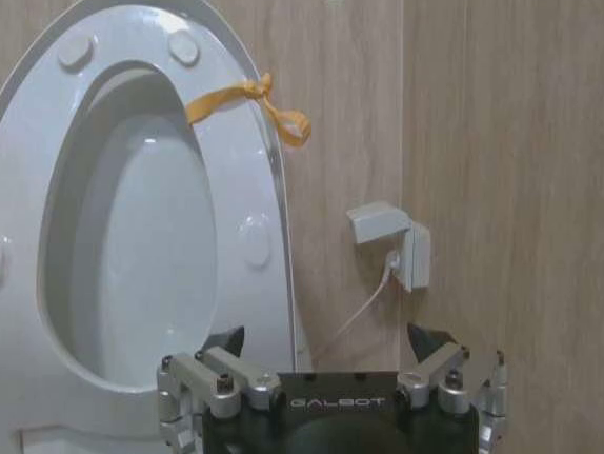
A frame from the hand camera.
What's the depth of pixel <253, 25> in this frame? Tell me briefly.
The camera is 73.6 centimeters from pixel <253, 25>.
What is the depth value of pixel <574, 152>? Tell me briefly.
Depth: 35.4 centimeters.
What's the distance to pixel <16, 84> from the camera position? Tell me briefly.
Roughly 43.5 centimeters from the viewpoint.
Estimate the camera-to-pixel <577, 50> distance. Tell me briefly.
Looks like 35.2 centimeters.
